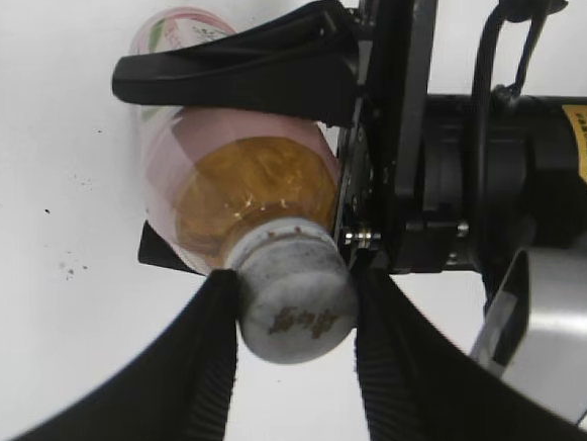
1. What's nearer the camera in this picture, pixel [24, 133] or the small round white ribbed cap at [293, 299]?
Pretty sure it's the small round white ribbed cap at [293, 299].
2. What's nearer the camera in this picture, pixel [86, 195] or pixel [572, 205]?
Pretty sure it's pixel [572, 205].
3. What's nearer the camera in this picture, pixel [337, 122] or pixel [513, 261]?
Pretty sure it's pixel [513, 261].
